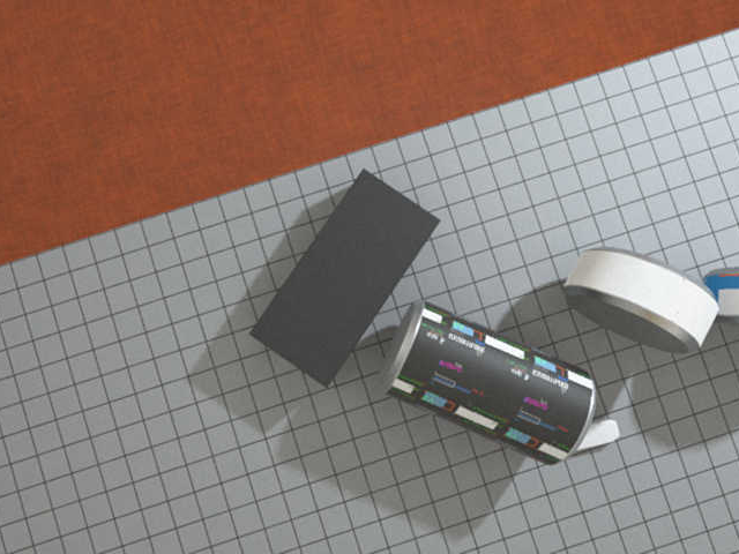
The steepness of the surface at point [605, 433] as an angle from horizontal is 1°.
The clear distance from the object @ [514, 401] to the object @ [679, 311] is 4 cm.
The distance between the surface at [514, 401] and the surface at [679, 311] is 11 cm.
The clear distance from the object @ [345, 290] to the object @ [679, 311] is 9 cm.
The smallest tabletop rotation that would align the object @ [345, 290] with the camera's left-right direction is 56°.
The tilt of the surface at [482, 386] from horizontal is 6°.
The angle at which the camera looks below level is 84°.
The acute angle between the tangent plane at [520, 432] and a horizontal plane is 37°.
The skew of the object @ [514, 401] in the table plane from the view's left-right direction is 23°.
